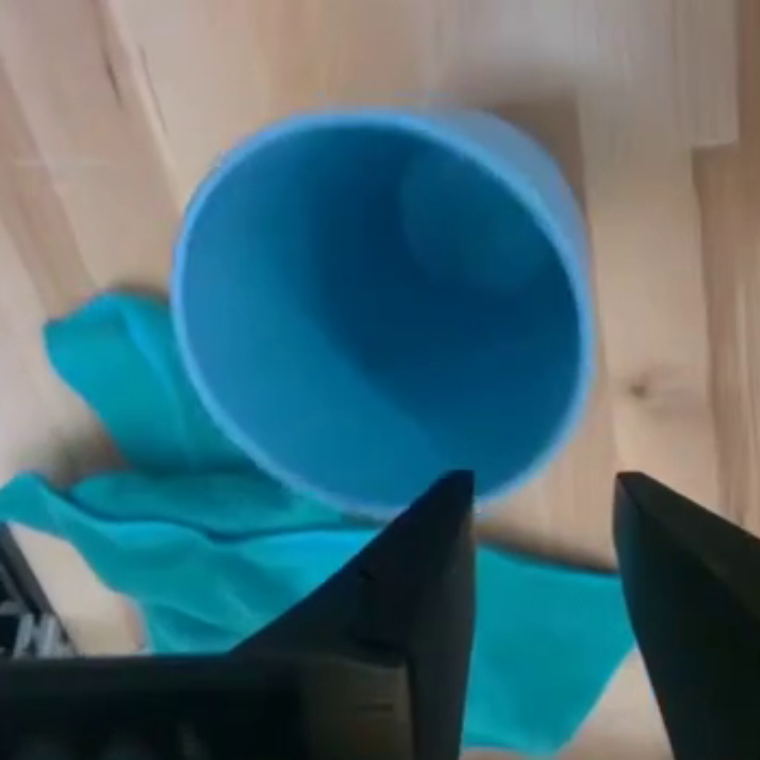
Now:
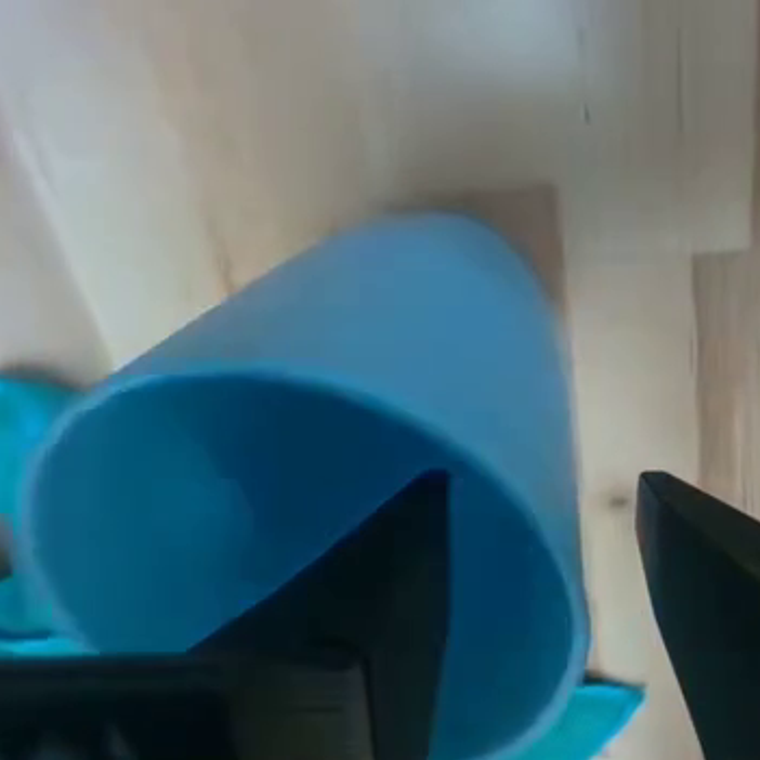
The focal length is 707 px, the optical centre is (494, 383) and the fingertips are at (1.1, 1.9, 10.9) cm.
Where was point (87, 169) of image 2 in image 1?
[192, 105]
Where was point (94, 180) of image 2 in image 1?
[197, 114]
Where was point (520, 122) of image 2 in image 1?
[546, 32]
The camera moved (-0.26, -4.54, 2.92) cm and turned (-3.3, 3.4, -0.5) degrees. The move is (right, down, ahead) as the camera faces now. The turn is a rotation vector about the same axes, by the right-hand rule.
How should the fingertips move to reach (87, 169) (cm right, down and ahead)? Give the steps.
Match in image 1: (192, 105)
Lens distortion: small
With the camera's turn undone = (192, 105) rotated by (3.3, -3.4, 0.5) degrees = (135, 45)
Disparity in y = 45 - 169 = -124 px
Pixels from centre = 45 - 383 = -338 px
Depth = (focal length × move down - pixels from centre × move ahead) / disparity = (707 × (-4.54) - (-338) × 2.92) / (-124) = (-3209.78 - (-986.96)) / (-124) = -2222.82 / (-124) = 17.9 cm
Right of the camera = (x - centre x) × depth / focal length = (87 - 494) × 17.9 / 707 = -10.3 cm
Down from the camera = (y - centre y) × depth / focal length = (169 - 383) × 17.9 / 707 = -5.4 cm
Offset = (right, down, depth) - fingertips = (-10.3, -5.4, 17.9) - (1.1, 1.9, 10.9) = (-11.4, -7.3, 7.0) cm
Between the fingers? no
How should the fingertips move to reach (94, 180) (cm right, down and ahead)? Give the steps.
Match in image 1: (197, 114)
Lens distortion: small
With the camera's turn undone = (197, 114) rotated by (3.3, -3.4, 0.5) degrees = (141, 55)
Disparity in y = 55 - 180 = -125 px
Pixels from centre = 55 - 383 = -328 px
Depth = (focal length × move down - pixels from centre × move ahead) / disparity = (707 × (-4.54) - (-328) × 2.92) / (-125) = (-3209.78 - (-957.76)) / (-125) = -2252.02 / (-125) = 18.0 cm
Right of the camera = (x - centre x) × depth / focal length = (94 - 494) × 18.0 / 707 = -10.2 cm
Down from the camera = (y - centre y) × depth / focal length = (180 - 383) × 18.0 / 707 = -5.2 cm
Offset = (right, down, depth) - fingertips = (-10.2, -5.2, 18.0) - (1.1, 1.9, 10.9) = (-11.3, -7.1, 7.1) cm
Between the fingers? no
